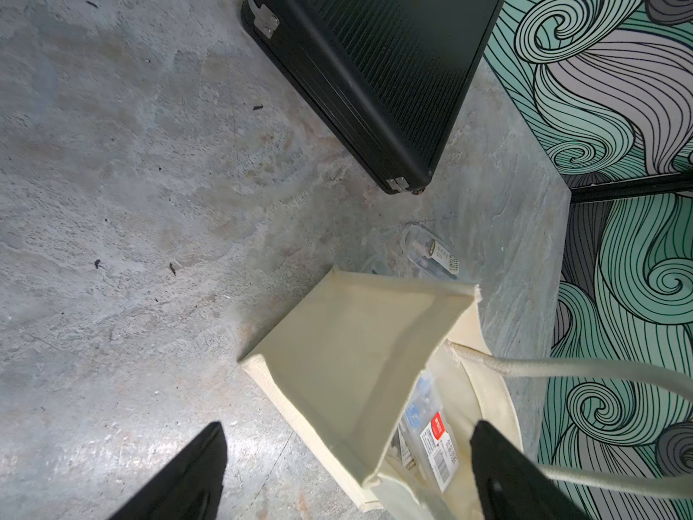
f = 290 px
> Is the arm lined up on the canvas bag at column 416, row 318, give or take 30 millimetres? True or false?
false
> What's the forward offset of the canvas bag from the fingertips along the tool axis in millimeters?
92
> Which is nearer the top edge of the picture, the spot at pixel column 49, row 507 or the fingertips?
the fingertips
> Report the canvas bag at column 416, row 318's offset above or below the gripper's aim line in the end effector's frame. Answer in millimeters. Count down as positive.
26
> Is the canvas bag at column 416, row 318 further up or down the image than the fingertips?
up
